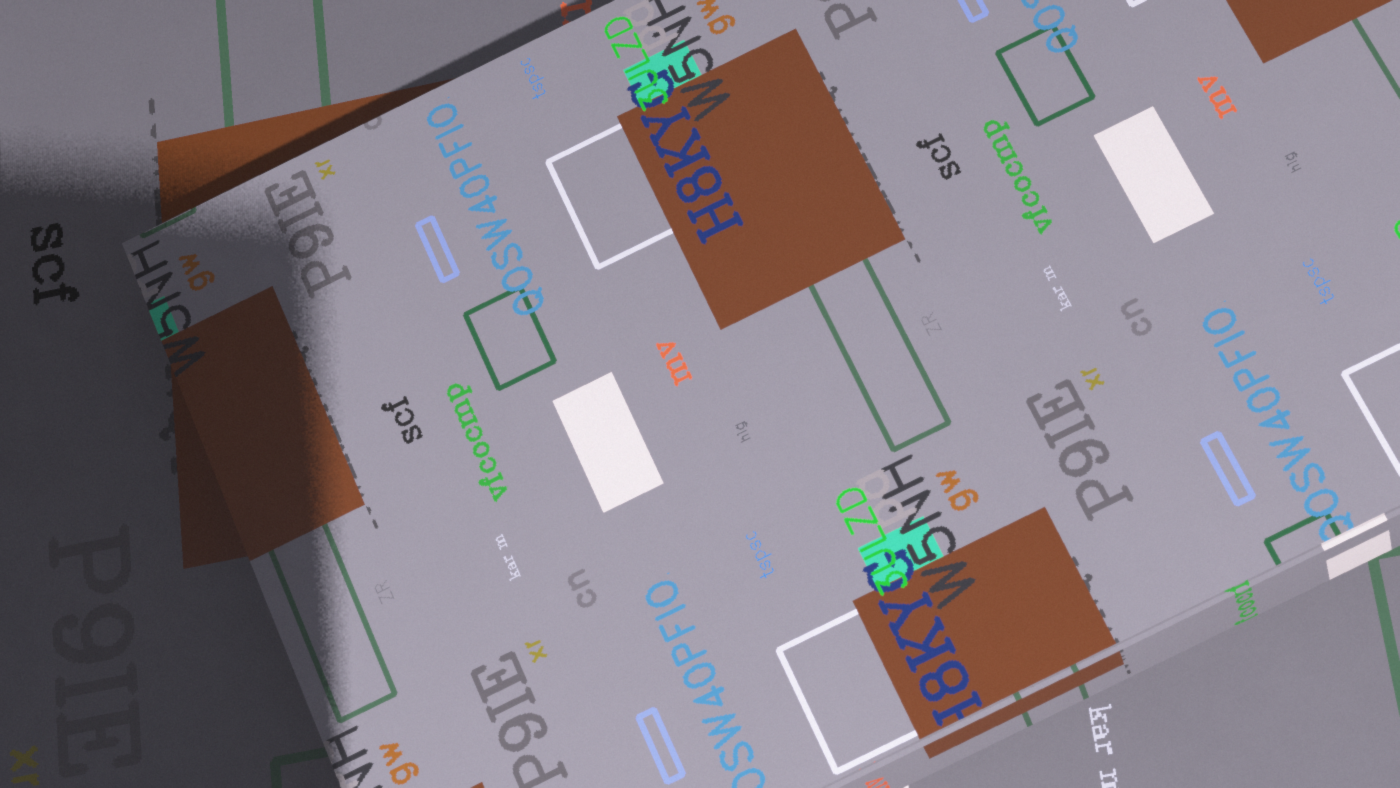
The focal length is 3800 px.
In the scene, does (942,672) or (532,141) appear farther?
(532,141)

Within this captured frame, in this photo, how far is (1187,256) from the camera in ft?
2.129

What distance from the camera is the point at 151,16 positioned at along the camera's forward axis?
0.732 m

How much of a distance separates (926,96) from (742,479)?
78 mm

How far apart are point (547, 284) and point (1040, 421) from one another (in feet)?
0.305

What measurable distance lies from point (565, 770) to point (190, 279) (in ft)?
0.399

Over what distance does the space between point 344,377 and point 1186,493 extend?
15.1 cm

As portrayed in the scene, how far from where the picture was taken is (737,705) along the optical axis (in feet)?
2.079

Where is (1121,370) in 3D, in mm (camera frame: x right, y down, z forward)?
(71, -4, 643)

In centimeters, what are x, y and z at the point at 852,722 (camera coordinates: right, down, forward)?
(2.5, 5.4, 62.8)

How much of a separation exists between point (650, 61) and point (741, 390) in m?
0.069

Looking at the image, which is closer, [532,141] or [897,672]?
[897,672]

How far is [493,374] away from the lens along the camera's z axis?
2.194 ft

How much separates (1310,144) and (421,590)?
17.1 cm

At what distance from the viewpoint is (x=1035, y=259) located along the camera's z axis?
2.149 feet

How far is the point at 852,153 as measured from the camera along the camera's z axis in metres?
0.671

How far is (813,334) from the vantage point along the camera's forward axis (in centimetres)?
65.8

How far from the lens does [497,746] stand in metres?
0.640

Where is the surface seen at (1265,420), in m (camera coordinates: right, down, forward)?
(0.094, 0.004, 0.634)

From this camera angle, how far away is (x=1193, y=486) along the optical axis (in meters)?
0.632
